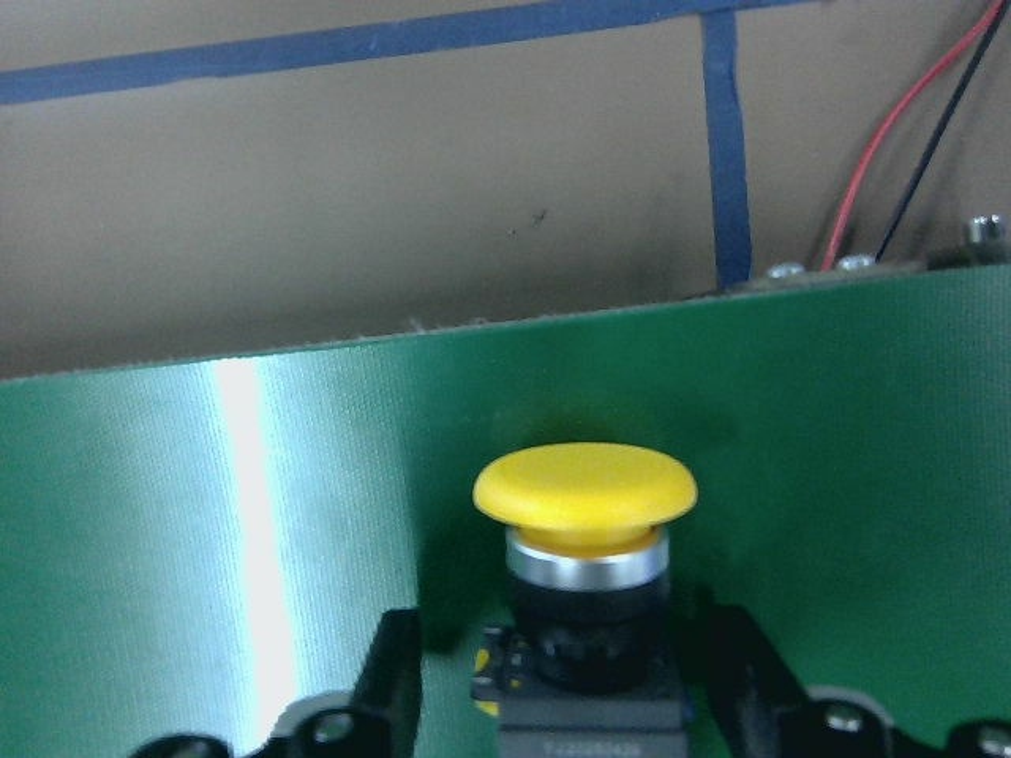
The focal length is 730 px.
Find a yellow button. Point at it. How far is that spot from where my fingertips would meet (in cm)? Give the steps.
Where the fingertips would meet: at (562, 643), depth ≈ 16.0 cm
Yellow button: at (577, 498), depth ≈ 12.5 cm
Ahead = object depth − fingertip depth = 12.5 − 16.0 = -3.5 cm
Right of the fingertips ≈ 0.0 cm
Down from the fingertips ≈ -3.7 cm
Straight-line distance = √(ahead² + right² + down²) = √((-3.5)² + 0.0² + (-3.7)²) = 5.1 cm
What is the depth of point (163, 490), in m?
0.16
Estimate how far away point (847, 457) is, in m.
0.15
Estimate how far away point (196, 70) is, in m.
0.23
